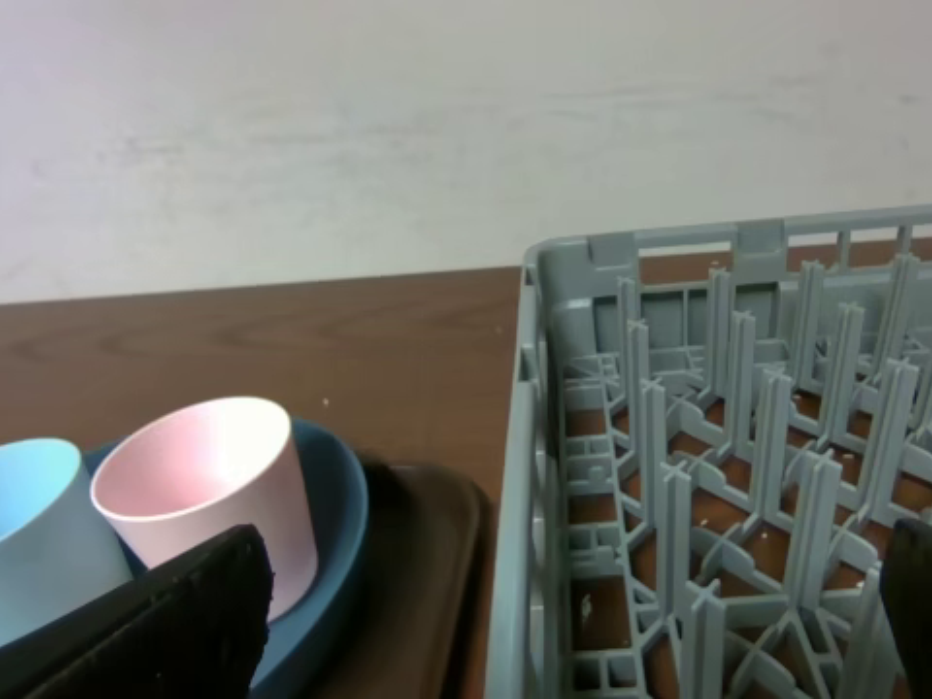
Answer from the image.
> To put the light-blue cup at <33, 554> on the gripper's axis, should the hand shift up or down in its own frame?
Down
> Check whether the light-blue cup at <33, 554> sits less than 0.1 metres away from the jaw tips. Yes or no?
No
